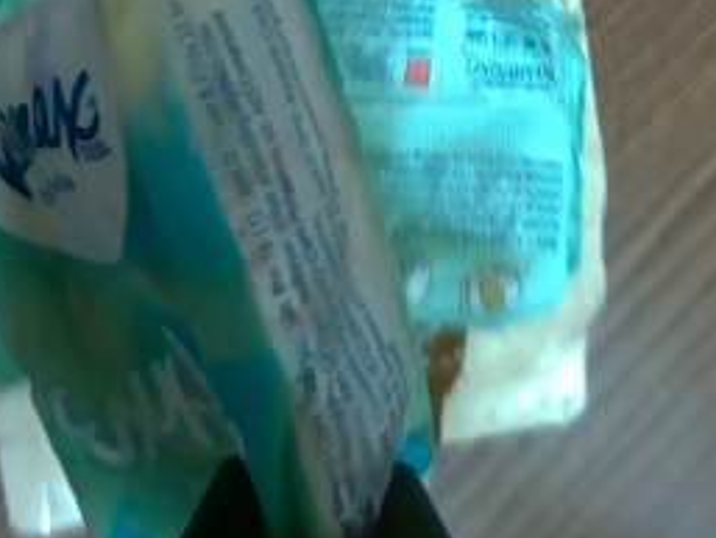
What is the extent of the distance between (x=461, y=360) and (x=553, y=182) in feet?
0.233

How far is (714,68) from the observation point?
0.788 feet

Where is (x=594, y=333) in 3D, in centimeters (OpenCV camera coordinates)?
(6.6, 1.7, 25.8)

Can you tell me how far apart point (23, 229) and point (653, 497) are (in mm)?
244

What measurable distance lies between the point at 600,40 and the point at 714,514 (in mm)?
157

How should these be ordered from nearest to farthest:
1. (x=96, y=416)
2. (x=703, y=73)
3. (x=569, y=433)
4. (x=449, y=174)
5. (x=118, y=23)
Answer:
(x=118, y=23) → (x=96, y=416) → (x=449, y=174) → (x=703, y=73) → (x=569, y=433)

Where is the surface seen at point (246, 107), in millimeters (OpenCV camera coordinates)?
(-10, -14, 77)

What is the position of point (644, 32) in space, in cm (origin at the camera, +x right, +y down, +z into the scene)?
(7.4, -6.2, 23.2)

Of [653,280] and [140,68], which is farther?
[653,280]

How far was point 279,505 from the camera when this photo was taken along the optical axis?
0.077 meters

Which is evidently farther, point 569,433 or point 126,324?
point 569,433

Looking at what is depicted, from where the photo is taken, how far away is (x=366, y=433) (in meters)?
0.083

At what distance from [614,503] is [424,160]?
0.156 meters

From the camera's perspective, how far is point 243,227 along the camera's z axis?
75mm

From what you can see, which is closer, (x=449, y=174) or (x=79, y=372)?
(x=79, y=372)

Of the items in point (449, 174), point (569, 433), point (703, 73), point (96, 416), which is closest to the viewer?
point (96, 416)

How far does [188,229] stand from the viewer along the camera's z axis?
2.94 inches

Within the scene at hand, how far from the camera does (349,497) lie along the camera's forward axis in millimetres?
79

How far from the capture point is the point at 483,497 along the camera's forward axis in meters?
0.267

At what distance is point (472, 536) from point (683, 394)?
0.075 m

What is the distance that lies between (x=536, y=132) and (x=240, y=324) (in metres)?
0.114

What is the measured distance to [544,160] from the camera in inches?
6.99

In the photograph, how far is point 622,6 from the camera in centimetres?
22.7
